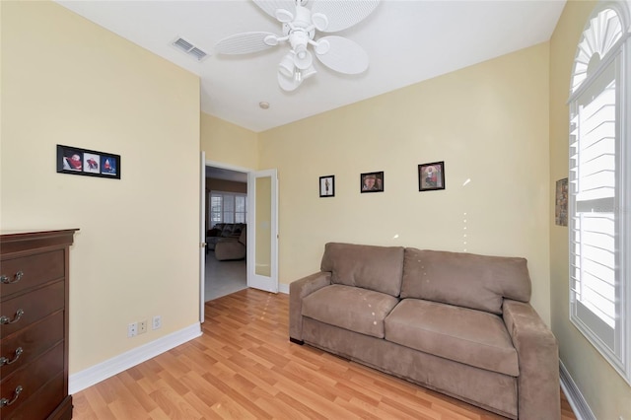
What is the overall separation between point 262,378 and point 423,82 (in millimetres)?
3276

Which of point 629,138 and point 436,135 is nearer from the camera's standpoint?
point 629,138

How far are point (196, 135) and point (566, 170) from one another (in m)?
3.25

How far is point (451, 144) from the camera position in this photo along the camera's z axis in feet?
7.96

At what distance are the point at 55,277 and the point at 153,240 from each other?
77cm

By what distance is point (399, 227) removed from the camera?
2.72 m

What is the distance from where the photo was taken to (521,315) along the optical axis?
1.63m

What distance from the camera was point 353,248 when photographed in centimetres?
276

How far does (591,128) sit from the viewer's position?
53.7 inches

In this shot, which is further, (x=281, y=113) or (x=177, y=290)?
(x=281, y=113)

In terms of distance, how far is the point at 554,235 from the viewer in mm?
1906

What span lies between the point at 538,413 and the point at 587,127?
5.62 ft

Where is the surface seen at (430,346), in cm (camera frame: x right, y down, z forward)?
(81, 97, 165)

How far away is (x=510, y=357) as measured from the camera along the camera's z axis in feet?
4.64

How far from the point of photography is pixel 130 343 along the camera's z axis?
6.59 ft

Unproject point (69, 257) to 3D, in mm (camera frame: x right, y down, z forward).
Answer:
(-1704, 331, 1612)

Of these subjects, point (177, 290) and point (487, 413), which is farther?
point (177, 290)

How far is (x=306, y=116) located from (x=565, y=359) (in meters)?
3.68

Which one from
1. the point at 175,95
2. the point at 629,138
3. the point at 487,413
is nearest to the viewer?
the point at 629,138

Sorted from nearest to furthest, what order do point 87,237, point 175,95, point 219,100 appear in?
point 87,237, point 175,95, point 219,100

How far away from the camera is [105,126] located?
1.88 m

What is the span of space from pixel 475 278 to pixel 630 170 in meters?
1.24

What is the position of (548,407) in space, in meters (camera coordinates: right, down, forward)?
(1.33, 1.13, 1.33)
